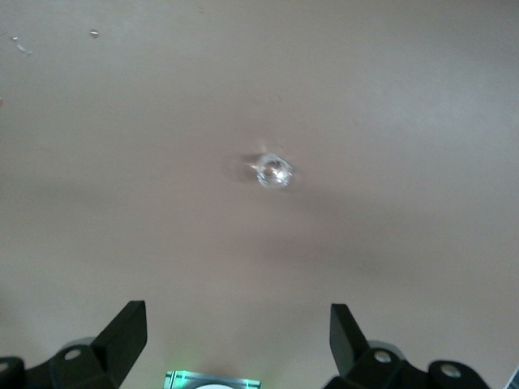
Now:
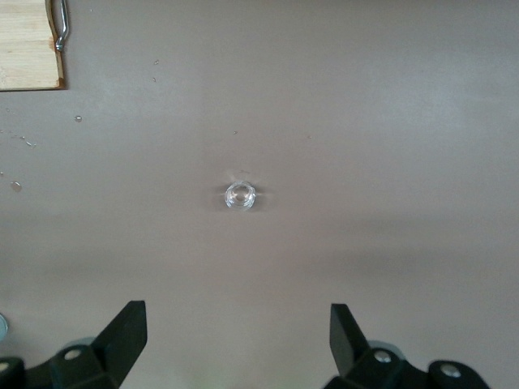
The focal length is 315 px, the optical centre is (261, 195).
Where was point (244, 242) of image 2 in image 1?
[258, 220]
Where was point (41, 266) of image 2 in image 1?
[15, 202]
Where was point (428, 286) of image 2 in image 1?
[424, 295]
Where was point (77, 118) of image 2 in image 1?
[93, 33]
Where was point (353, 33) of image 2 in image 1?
[436, 19]
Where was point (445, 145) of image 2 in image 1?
[484, 163]
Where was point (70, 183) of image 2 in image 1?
[69, 111]
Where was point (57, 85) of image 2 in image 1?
out of view
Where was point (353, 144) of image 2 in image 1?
[399, 141]
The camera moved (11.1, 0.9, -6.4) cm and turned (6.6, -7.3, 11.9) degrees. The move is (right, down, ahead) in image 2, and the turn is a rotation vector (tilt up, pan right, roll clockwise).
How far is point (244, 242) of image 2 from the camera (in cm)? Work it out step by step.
In image 1: (258, 220)
Lens distortion: small
Without the rotation = (258, 220) rotated by (-6.6, 7.3, -11.9) degrees = (308, 253)
Disparity in x = 308 - 244 = 64 px
Pixels from centre = 308 - 261 = 47 px
Depth = (focal length * move right - pixels from centre * move ahead) / disparity = (315 * 11.1 - 47 * (-6.4)) / 64 = (3496.5 - (-300.8)) / 64 = 3797.3 / 64 = 59.3 cm
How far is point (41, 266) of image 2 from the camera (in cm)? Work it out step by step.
In image 1: (15, 202)
Lens distortion: small
Without the rotation = (15, 202) rotated by (-6.6, 7.3, -11.9) degrees = (80, 280)
Disparity in x = 80 - 41 = 39 px
Pixels from centre = 80 - 261 = -181 px
Depth = (focal length * move right - pixels from centre * move ahead) / disparity = (315 * 11.1 - (-181) * (-6.4)) / 39 = (3496.5 - 1158.4) / 39 = 2338.1 / 39 = 60.0 cm
